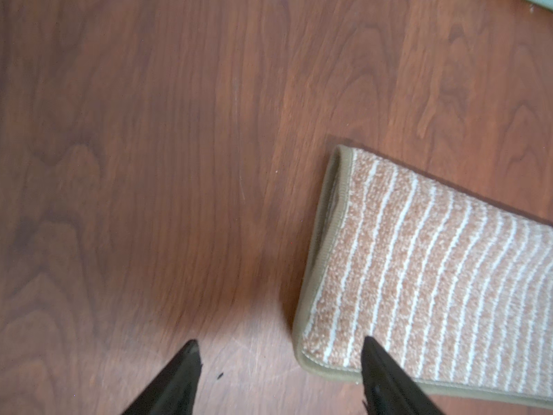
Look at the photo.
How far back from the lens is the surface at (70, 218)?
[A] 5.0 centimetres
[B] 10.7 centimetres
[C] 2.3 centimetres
[B]
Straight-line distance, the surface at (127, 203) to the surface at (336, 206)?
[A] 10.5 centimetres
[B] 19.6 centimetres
[A]
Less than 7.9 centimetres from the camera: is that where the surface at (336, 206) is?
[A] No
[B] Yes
[A]
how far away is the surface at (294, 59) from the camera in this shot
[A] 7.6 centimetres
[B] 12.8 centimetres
[B]
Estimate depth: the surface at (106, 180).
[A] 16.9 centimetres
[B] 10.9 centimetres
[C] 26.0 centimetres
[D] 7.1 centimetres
[B]
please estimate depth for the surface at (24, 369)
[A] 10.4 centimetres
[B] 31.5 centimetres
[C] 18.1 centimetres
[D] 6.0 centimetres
[A]
